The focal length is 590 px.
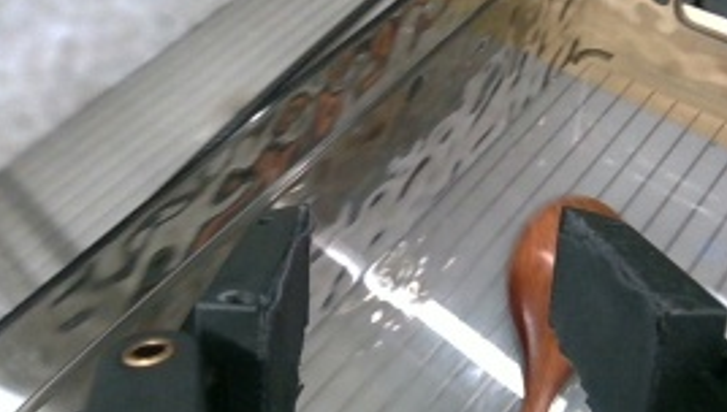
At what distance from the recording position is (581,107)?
0.827 ft

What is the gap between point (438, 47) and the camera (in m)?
0.18

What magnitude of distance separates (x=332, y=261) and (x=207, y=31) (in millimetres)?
173

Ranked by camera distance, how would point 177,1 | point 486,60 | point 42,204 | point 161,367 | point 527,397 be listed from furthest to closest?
point 177,1, point 42,204, point 486,60, point 527,397, point 161,367

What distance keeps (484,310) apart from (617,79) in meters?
0.13

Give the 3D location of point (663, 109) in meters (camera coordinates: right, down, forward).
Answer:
(0.126, -0.040, 0.244)

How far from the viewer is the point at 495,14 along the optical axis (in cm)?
19.4

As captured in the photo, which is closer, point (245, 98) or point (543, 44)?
point (543, 44)

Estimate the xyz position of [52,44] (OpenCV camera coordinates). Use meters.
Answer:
(-0.142, -0.074, 0.272)

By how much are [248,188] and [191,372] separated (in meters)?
0.12

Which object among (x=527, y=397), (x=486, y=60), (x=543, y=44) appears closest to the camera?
(x=527, y=397)

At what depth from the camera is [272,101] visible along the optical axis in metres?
0.17

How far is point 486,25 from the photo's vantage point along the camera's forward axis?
0.634 feet

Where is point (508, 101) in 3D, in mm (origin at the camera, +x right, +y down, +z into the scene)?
(60, -43, 241)

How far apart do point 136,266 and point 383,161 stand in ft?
0.27

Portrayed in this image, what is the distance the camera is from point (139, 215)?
0.16 meters

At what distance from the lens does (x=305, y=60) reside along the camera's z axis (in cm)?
29.3

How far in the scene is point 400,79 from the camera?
176 mm

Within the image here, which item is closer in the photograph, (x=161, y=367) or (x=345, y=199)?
(x=161, y=367)

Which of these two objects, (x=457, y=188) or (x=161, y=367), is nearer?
(x=161, y=367)

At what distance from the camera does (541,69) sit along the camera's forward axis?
0.25 m

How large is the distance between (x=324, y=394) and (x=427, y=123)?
98 mm

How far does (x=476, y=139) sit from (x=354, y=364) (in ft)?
0.33
